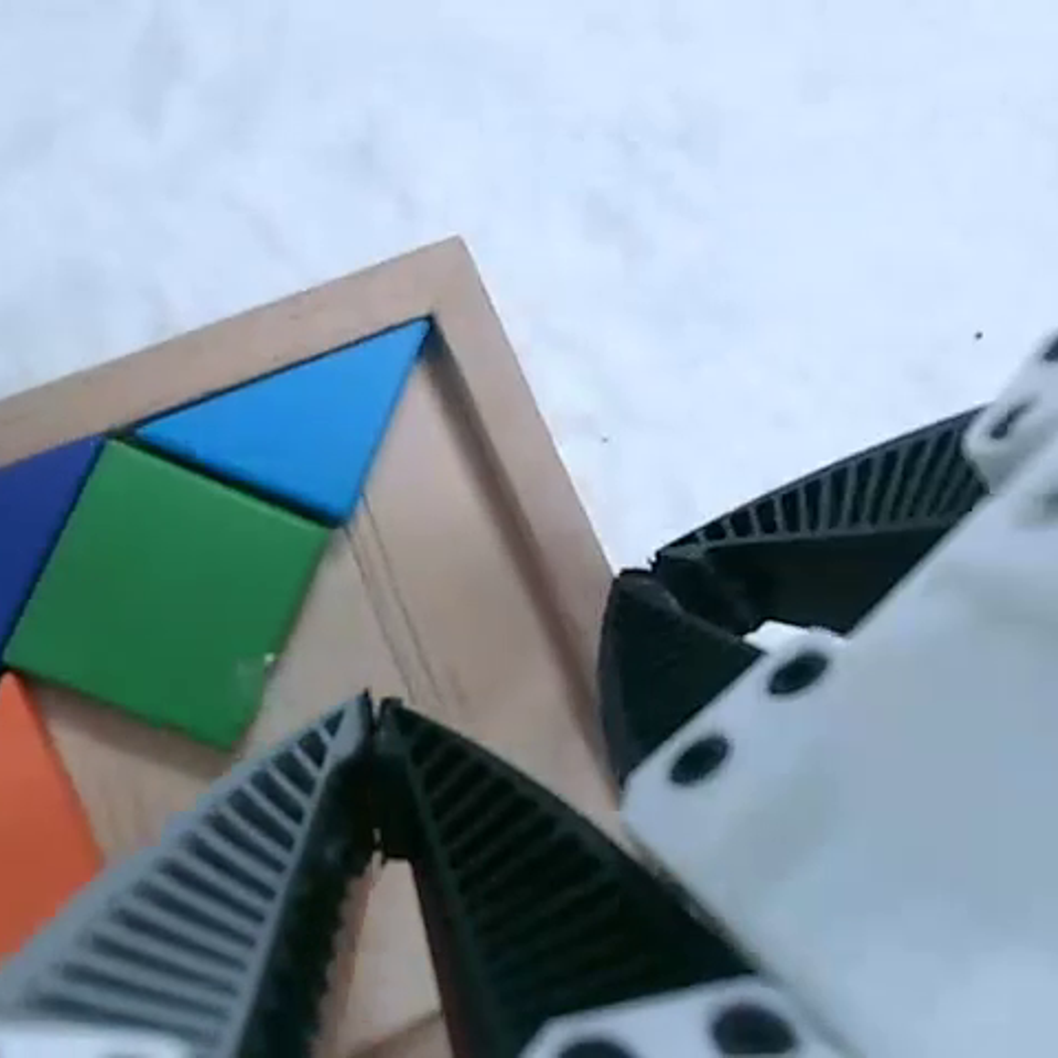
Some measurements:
Side to side, the width of the green square near column 168, row 587 is about 0.037 metres.
The 3D distance between the square wooden tray near column 510, row 417 and the green square near column 168, row 587 comes to 0.063 metres.
The estimated depth of the square wooden tray near column 510, row 417 from the camera is 0.171 metres.
